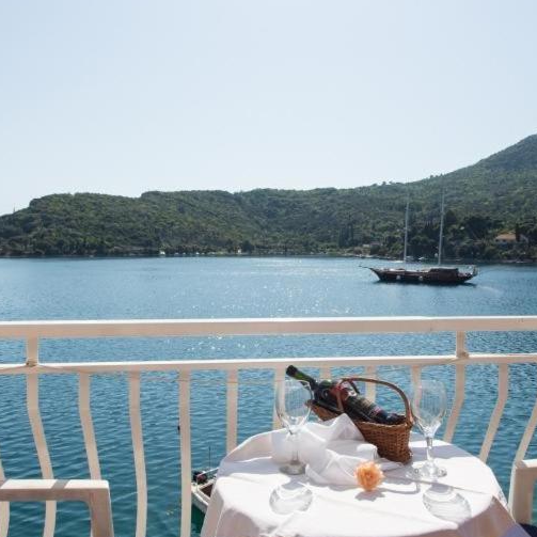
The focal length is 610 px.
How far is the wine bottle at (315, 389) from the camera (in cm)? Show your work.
Opposite edges: (287, 367), (338, 414)
True size ≈ 20.0 cm
Size in pixels = √((338 - 287)² + (414 - 367)²) = 69 px
Depth = focal length · true size / size in pixels = 610 · 20.0 / 69 = 176.8 cm
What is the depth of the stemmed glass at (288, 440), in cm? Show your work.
Opposite edges: (291, 380), (291, 513)
True size ≈ 35.8 cm
Size in pixels = 513 - 380 = 133 px
Depth = focal length · true size / size in pixels = 610 · 35.8 / 133 = 164.2 cm
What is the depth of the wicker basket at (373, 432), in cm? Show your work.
Opposite edges: (312, 404), (408, 463)
True size ≈ 29.6 cm
Size in pixels = √((408 - 312)² + (463 - 404)²) = 113 px
Depth = focal length · true size / size in pixels = 610 · 29.6 / 113 = 159.8 cm
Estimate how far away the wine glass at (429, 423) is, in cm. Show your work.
Opposite edges: (430, 379), (430, 481)
True size ≈ 27.6 cm
Size in pixels = 481 - 379 = 102 px
Depth = focal length · true size / size in pixels = 610 · 27.6 / 102 = 165.1 cm
